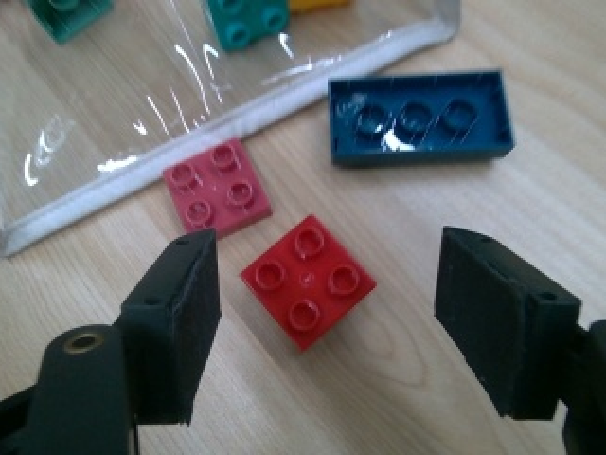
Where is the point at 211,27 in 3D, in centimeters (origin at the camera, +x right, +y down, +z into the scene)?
(-4.0, -8.8, 17.9)

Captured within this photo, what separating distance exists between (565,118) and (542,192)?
33 mm

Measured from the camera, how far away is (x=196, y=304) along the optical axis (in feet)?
0.26

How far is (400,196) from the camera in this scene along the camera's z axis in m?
0.15

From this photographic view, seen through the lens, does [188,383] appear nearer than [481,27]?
Yes

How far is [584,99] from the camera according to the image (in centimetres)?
16.2

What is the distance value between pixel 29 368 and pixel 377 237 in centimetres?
13.4

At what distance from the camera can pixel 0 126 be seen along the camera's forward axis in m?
0.17

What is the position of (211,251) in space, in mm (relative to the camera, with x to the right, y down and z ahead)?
(-21, 5, 95)

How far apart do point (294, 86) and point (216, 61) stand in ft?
0.13

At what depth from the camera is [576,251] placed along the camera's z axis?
0.480 feet

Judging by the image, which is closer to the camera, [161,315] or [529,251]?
[161,315]

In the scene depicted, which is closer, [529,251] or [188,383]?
[188,383]

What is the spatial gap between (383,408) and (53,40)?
8.08 inches

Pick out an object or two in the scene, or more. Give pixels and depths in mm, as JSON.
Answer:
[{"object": "bright red square brick", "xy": [305, 283], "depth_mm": 129}, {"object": "duller red square brick", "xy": [216, 186], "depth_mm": 149}, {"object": "dark blue long brick", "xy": [421, 114], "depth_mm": 152}]

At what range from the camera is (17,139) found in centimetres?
16.9

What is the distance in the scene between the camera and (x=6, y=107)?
0.570 ft

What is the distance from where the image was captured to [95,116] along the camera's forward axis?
0.17m
